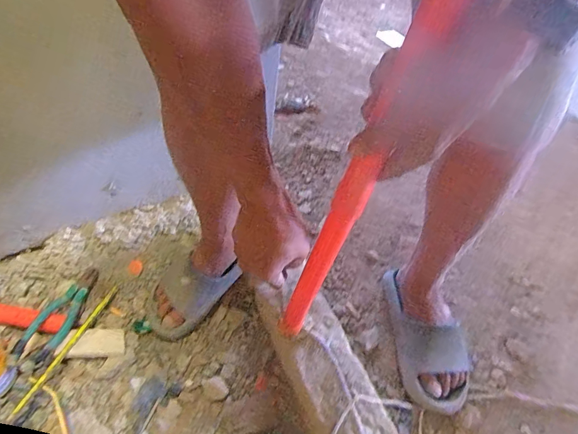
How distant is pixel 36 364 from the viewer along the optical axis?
0.648m

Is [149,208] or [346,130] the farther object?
[346,130]

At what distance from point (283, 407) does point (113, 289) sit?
393 mm

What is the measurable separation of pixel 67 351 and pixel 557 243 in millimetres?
1091

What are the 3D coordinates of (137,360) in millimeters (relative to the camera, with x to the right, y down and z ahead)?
(-270, 255, 677)

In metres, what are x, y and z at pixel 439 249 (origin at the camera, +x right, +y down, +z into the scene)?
(0.273, 0.059, 0.738)

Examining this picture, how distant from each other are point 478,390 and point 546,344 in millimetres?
174

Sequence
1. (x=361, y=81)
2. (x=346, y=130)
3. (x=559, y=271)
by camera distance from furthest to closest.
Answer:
(x=361, y=81) > (x=346, y=130) > (x=559, y=271)

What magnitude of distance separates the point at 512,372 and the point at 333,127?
2.576 ft

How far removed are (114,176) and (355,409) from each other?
581mm

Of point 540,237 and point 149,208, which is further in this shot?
point 540,237

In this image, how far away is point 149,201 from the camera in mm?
793

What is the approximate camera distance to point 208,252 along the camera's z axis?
677 mm

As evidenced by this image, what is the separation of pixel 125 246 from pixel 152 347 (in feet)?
0.695

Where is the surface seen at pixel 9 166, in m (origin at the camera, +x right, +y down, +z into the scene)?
(-0.492, -0.089, 0.650)

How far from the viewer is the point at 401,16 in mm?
2060

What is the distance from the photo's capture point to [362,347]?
0.732 m

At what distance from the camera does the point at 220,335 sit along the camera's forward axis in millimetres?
719

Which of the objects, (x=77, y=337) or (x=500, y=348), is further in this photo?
(x=500, y=348)

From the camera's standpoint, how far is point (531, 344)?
2.532ft

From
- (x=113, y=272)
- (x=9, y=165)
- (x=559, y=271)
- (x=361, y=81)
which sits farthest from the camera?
(x=361, y=81)

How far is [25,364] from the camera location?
0.637 m

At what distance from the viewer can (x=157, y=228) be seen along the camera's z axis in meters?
0.785
